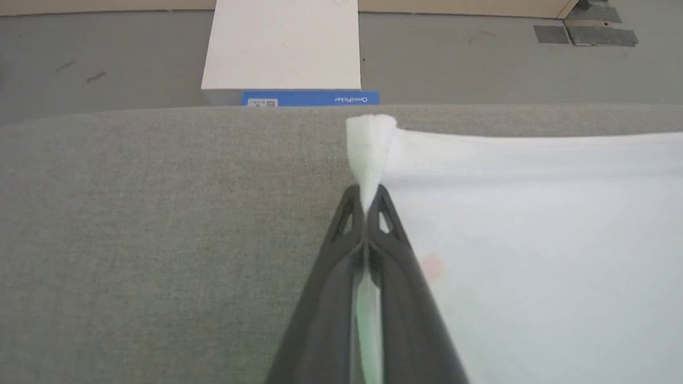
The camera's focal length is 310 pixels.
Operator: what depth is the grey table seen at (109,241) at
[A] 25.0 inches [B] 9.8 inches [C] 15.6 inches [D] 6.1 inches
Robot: D
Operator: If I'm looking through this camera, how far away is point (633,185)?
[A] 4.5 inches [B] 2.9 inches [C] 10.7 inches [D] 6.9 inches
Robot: D
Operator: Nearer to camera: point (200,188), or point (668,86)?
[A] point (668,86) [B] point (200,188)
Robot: B
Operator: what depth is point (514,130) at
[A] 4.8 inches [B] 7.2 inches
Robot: B
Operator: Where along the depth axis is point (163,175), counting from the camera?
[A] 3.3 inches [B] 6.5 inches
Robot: B
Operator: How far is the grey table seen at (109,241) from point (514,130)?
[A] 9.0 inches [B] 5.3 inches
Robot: A
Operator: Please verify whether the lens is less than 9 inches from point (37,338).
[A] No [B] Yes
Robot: B
